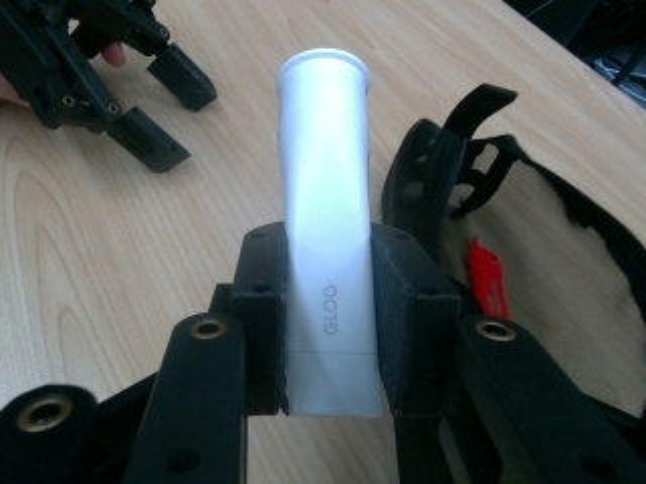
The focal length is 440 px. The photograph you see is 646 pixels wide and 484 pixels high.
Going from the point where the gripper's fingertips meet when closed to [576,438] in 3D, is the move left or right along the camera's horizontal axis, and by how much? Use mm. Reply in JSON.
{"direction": "right", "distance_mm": 31}

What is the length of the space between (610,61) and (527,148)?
1.723 metres

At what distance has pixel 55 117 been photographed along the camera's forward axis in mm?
191

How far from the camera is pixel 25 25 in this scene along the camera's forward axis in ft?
0.581

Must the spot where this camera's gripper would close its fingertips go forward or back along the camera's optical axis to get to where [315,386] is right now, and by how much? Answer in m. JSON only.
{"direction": "back", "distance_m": 0.025}

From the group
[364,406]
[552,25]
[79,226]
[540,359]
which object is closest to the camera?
[540,359]

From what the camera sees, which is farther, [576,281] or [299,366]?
[576,281]

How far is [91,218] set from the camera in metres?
0.218

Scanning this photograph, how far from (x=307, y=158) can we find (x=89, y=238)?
162 millimetres

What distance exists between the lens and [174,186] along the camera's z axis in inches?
9.55

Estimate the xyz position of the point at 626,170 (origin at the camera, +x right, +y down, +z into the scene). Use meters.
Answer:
(0.225, -0.053, 0.347)

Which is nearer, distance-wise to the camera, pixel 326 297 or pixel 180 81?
pixel 326 297

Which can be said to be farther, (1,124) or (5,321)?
(1,124)

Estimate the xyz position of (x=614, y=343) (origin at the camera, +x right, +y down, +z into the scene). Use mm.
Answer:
(157, 55, 252)

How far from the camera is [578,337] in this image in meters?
0.248

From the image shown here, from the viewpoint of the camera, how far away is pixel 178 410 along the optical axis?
0.053 metres

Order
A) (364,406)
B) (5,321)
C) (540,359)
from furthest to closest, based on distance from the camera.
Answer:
(5,321), (364,406), (540,359)

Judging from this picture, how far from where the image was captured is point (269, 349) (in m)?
0.076

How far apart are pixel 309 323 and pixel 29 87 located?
182 mm

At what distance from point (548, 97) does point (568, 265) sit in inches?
6.90

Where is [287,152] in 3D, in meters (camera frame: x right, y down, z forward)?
(-0.008, -0.021, 0.102)

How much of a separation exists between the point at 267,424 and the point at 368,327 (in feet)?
0.381

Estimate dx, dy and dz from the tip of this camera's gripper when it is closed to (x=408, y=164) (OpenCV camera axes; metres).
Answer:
(0.041, -0.043, 0.097)

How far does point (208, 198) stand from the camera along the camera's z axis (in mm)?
243

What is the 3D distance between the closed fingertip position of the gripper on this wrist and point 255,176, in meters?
0.160

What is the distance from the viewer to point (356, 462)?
184 millimetres
